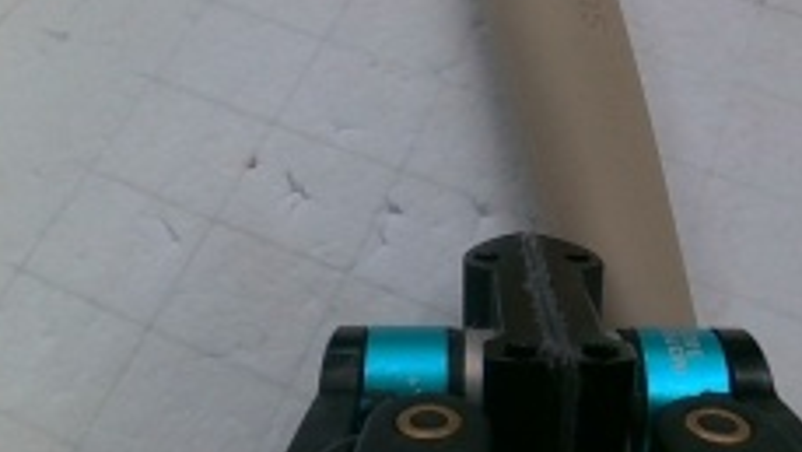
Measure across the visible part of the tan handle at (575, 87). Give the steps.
True size ≈ 1.7 cm
Edge pixels: (517, 102), (636, 72)
Apparent size = √((636 - 517)² + (102 - 72)²) = 123 px
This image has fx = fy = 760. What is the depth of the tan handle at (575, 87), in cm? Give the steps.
Distance from the camera = focal length × true size / apparent size = 760 × 1.7 / 123 = 10.5 cm
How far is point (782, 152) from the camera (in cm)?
12.8
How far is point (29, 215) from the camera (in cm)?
12.3
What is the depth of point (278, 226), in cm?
12.2
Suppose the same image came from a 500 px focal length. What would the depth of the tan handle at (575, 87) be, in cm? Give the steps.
Distance from the camera = focal length × true size / apparent size = 500 × 1.7 / 123 = 6.9 cm
